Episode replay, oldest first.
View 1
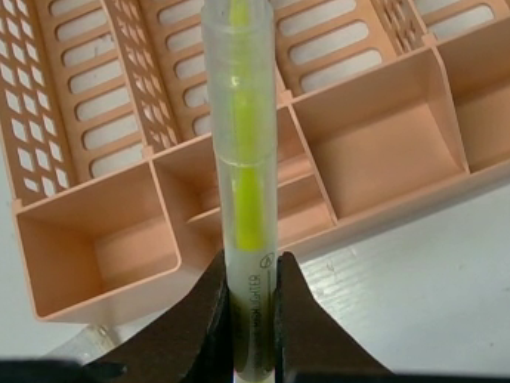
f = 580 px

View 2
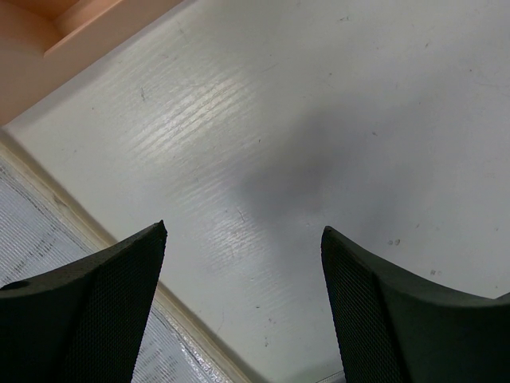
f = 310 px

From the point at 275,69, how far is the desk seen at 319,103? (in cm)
3.8

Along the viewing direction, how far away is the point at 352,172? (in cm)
22.3

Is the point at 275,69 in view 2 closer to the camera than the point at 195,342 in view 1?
nope

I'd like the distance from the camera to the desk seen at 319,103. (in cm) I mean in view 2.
21.4

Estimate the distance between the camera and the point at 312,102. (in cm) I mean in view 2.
21.3

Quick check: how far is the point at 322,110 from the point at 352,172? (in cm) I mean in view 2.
4.9

